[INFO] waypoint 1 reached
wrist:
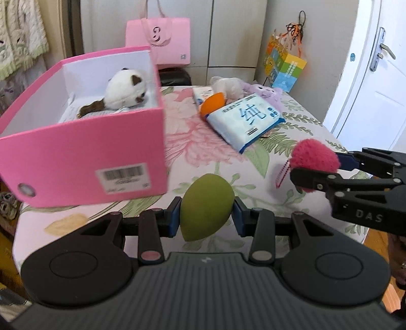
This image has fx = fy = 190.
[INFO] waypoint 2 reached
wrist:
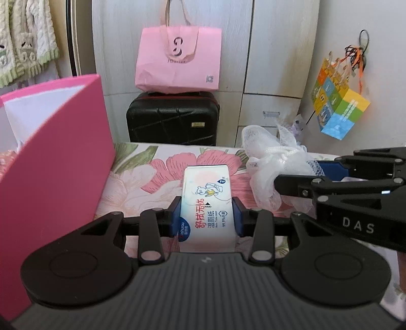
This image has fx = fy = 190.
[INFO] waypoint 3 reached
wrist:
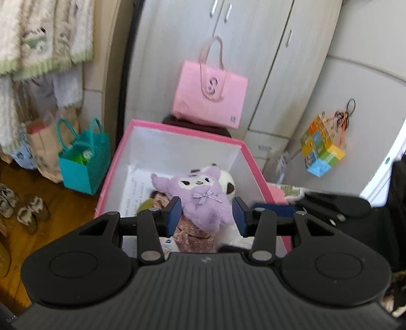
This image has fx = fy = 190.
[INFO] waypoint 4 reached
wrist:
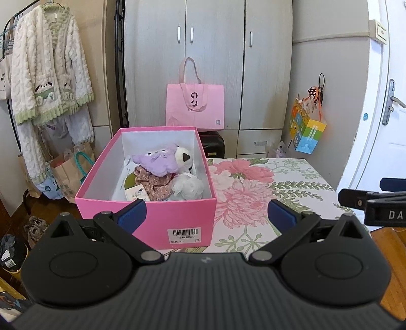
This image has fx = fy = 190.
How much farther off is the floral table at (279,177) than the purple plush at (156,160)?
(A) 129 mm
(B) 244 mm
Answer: A
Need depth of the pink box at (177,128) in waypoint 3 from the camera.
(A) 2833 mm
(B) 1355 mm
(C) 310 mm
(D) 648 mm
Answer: C
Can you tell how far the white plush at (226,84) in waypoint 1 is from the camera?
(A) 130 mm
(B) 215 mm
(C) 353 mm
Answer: C
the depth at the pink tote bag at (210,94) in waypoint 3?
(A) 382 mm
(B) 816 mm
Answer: B
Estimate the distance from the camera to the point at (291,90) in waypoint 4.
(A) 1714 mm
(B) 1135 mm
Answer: B
